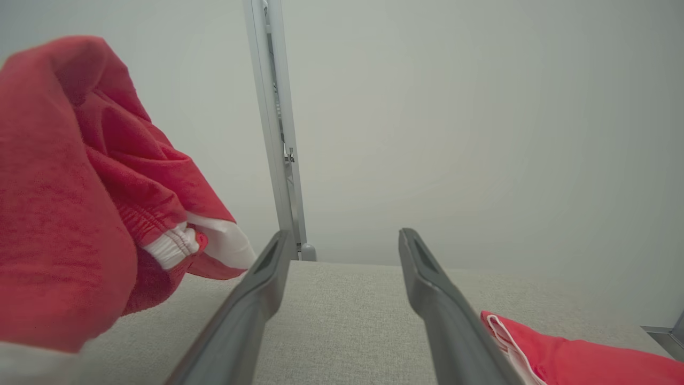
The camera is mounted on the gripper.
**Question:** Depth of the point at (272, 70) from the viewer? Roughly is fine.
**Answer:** 22 inches

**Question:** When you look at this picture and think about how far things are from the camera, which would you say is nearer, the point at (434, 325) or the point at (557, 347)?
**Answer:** the point at (434, 325)

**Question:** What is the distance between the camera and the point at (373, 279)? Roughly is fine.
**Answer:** 14 inches

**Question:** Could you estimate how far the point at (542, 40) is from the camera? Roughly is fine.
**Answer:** 17 inches

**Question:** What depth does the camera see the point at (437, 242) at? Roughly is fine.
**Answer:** 24 inches

